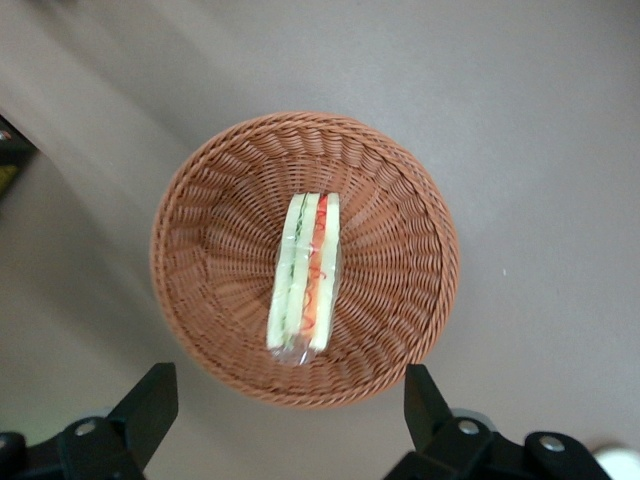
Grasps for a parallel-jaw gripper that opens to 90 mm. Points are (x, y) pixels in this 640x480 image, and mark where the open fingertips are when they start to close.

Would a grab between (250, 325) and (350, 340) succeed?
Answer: Yes

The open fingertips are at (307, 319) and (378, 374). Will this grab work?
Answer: No

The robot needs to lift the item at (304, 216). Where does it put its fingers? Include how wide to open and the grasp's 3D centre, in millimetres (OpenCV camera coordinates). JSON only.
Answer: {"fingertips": [[262, 313], [344, 309]], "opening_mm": 69, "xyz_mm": [-16, 55, 324]}

